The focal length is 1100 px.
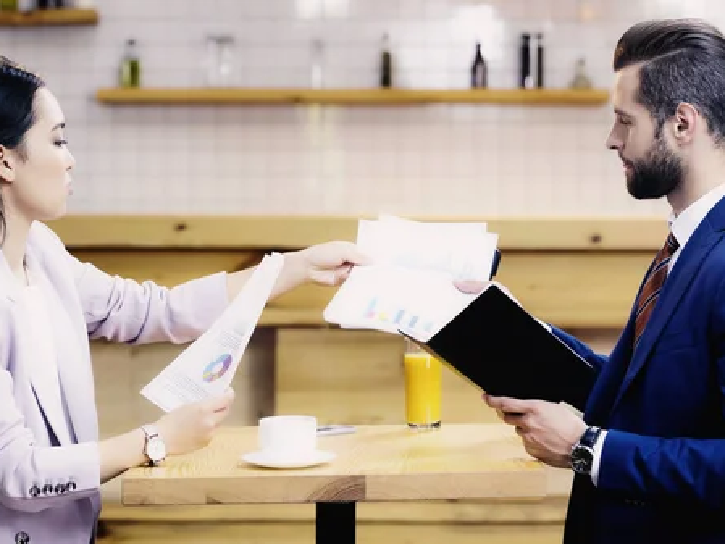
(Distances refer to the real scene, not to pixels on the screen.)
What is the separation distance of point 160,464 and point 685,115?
0.94 m

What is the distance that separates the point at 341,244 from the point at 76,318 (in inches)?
20.8

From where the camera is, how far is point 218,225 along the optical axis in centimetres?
308

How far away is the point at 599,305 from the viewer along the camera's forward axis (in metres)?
3.09

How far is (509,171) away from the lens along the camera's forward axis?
502 centimetres

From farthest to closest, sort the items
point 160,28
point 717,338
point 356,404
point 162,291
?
point 160,28 → point 356,404 → point 162,291 → point 717,338

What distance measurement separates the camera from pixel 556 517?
303 cm

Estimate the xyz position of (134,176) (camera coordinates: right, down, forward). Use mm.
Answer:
(-1043, -437, 5036)

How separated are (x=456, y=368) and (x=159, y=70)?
12.0 feet

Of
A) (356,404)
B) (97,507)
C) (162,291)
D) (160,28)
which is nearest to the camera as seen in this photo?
(97,507)

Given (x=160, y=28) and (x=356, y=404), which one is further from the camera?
(x=160, y=28)

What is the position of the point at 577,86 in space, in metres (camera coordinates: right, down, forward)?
(0.95, -0.82, 4.84)

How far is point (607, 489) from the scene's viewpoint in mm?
1506

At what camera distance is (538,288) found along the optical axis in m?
3.11

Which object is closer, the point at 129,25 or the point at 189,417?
the point at 189,417

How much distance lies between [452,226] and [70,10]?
3524 mm

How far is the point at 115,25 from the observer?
4990 mm

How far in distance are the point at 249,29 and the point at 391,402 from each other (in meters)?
2.47

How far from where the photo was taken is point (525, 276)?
10.2 feet

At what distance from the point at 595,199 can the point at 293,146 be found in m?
1.40

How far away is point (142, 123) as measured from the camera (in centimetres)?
502

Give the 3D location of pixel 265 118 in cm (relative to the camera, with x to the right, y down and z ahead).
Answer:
(-44, -70, 501)

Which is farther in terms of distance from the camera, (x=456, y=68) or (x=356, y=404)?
(x=456, y=68)
